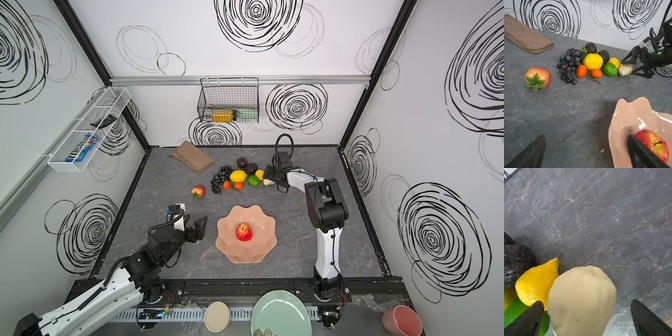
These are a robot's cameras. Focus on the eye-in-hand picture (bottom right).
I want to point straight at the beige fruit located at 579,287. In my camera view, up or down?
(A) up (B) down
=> A
